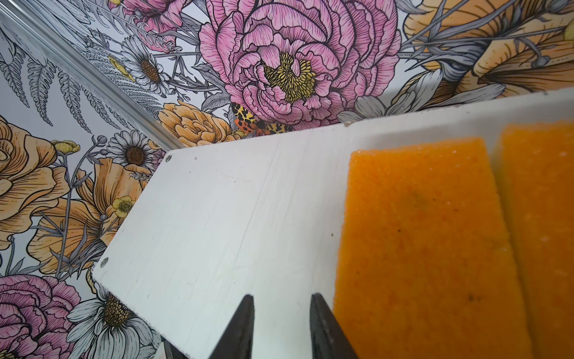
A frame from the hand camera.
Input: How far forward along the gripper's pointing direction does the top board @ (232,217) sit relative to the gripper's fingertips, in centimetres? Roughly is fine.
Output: 10 cm
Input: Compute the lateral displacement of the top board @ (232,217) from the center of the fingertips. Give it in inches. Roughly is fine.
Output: 2 in to the left
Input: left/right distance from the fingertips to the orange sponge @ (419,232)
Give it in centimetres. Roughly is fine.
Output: 6 cm to the right
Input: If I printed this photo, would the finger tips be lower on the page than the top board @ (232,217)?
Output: yes
